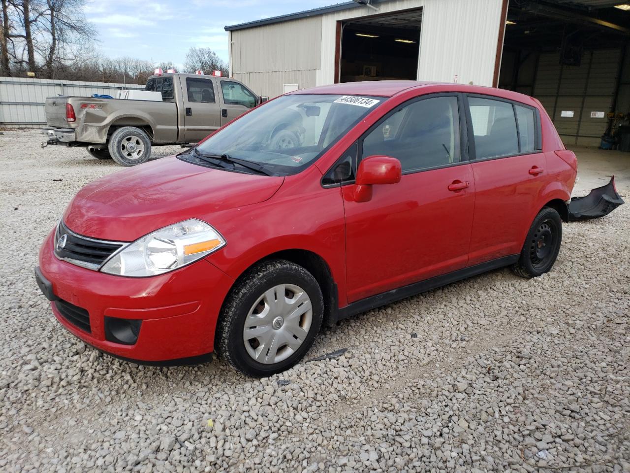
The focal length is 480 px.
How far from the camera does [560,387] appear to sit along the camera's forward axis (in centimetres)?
286

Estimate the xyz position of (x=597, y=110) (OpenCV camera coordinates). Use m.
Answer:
(12.64, -5.65, 21.33)

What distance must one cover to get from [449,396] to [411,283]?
933 mm

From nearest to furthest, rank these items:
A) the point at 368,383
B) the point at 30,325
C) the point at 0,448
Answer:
the point at 0,448, the point at 368,383, the point at 30,325

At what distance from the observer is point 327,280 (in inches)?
117

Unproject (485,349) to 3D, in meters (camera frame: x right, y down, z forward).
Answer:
(1.18, 0.78, 3.29)

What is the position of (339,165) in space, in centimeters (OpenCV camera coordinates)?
(15, -44, 295)

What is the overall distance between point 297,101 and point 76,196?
69.2 inches

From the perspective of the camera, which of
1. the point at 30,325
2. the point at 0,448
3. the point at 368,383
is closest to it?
the point at 0,448

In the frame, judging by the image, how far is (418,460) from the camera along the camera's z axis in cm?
226

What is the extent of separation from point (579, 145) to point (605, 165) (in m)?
8.45

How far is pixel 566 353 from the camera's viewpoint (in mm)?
3252

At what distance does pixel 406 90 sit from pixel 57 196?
6305 mm

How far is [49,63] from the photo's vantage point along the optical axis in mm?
31219

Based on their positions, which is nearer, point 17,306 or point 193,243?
point 193,243

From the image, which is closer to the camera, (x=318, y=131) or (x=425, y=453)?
(x=425, y=453)

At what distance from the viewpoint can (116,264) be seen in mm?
2404

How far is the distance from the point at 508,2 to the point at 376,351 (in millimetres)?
10259

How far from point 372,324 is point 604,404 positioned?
1.52 m

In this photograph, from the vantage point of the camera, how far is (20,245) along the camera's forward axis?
5125mm

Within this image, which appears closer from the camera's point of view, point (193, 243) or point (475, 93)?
point (193, 243)

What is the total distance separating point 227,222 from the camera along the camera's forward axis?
2539mm

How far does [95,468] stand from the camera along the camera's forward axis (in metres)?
2.16
